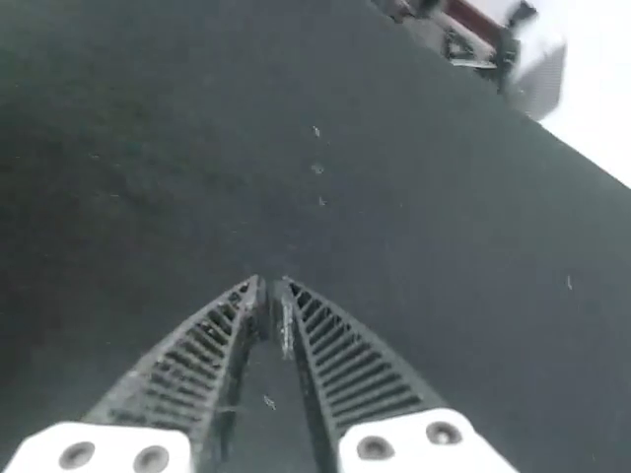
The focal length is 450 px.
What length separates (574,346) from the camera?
350 millimetres

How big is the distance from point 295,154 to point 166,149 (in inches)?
3.60

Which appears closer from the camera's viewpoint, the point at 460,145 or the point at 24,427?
the point at 24,427

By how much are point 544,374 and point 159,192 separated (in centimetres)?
30.5

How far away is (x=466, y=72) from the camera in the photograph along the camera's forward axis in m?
0.42

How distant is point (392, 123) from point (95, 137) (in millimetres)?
225

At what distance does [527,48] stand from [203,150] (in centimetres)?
147.6

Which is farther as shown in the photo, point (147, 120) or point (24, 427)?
point (147, 120)

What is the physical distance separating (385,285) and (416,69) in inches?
8.13

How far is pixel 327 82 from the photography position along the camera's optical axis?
1.204 ft

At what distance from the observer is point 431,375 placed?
0.31 m

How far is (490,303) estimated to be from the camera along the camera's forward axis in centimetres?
34.1

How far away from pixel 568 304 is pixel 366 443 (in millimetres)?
350

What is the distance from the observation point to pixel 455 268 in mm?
342

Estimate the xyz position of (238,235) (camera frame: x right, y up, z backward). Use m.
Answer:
(-0.048, -0.002, -0.298)

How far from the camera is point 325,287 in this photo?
30.4cm

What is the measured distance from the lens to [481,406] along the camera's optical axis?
31.0 centimetres

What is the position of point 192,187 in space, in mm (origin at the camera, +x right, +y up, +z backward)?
(-79, 29, -300)

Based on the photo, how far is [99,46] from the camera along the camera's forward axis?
315 millimetres

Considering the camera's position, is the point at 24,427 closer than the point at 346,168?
Yes

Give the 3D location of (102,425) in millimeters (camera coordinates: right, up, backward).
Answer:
(-36, -33, -77)
